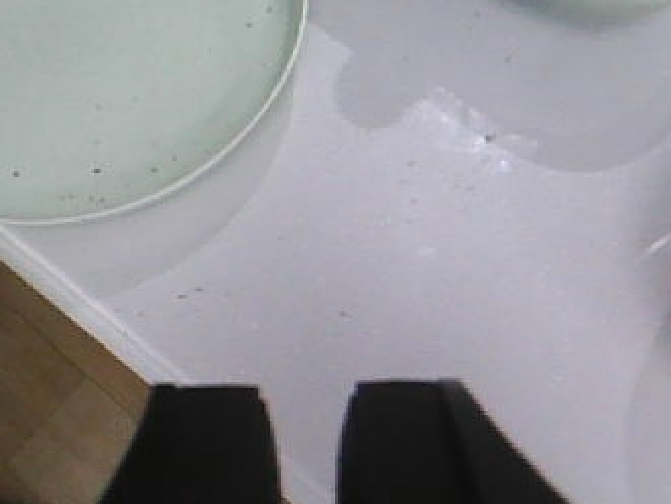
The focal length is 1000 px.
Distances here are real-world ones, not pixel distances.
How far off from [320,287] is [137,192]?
74mm

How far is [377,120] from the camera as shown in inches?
14.74

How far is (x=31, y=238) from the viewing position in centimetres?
35.3

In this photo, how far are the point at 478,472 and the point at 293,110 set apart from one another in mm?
290

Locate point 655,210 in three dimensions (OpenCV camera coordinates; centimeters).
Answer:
(11.4, -1.5, 36.4)

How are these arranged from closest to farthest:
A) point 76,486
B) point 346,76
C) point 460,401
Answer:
point 460,401, point 346,76, point 76,486

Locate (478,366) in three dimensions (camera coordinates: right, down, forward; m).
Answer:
(0.048, 0.038, 0.341)

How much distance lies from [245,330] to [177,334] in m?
0.02

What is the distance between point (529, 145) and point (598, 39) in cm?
5.5

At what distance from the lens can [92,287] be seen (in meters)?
0.35

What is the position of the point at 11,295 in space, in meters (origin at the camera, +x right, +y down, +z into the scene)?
(-0.391, 0.053, 1.199)

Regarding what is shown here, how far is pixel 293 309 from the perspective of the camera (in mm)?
346

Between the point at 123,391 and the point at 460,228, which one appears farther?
the point at 123,391

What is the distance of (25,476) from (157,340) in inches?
33.75

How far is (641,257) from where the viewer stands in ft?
1.17

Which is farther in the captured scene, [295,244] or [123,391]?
[123,391]

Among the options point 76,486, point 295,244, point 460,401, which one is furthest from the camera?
point 76,486

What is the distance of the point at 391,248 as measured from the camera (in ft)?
1.17

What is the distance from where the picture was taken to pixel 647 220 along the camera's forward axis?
1.190 feet

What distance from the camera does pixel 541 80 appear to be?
1.255ft

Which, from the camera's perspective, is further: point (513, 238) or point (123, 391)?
point (123, 391)

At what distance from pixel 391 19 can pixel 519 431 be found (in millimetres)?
165

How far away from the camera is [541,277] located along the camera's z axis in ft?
1.16
